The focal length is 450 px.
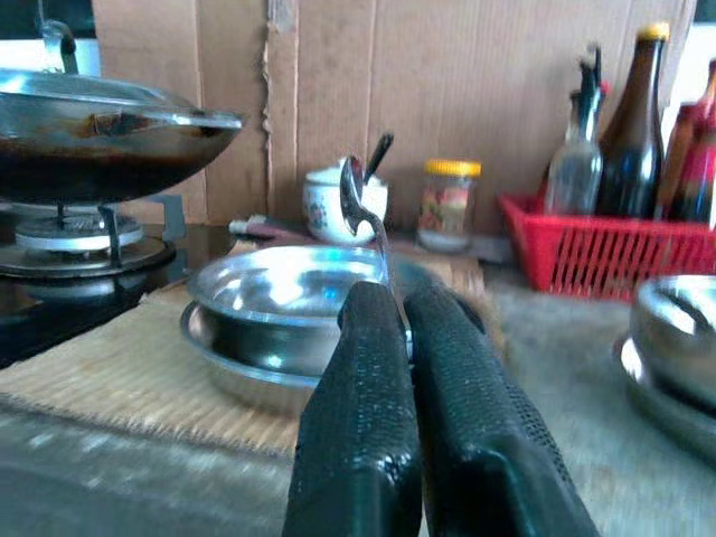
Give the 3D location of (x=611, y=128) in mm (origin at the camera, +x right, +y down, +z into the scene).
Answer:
(262, -141, 474)

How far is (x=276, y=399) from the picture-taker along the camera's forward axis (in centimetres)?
21.8

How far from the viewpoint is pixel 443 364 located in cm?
6.9

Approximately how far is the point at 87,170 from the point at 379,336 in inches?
16.01

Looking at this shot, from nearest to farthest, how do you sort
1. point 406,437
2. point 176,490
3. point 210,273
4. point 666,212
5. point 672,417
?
point 406,437 → point 176,490 → point 672,417 → point 210,273 → point 666,212

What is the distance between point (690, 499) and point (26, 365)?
1.107ft

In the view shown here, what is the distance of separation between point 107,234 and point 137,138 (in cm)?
14.3

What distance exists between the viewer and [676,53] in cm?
55.5

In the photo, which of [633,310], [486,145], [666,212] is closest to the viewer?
[633,310]

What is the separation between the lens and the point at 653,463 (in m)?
0.215

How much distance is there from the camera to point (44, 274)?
0.435 metres

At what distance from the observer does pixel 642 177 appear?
455 millimetres

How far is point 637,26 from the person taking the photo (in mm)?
561

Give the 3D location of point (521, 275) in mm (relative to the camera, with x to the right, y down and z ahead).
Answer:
(185, 14, 521)

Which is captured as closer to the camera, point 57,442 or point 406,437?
point 406,437

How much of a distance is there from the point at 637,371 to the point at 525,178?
43.1cm

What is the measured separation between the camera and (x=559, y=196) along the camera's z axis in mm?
470

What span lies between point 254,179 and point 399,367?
0.697m

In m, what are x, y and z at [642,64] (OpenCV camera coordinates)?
(0.280, -0.198, 0.452)

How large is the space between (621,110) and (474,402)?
512 millimetres

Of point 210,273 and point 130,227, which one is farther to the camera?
point 130,227

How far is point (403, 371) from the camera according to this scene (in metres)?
0.065

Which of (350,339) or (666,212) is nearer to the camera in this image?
(350,339)
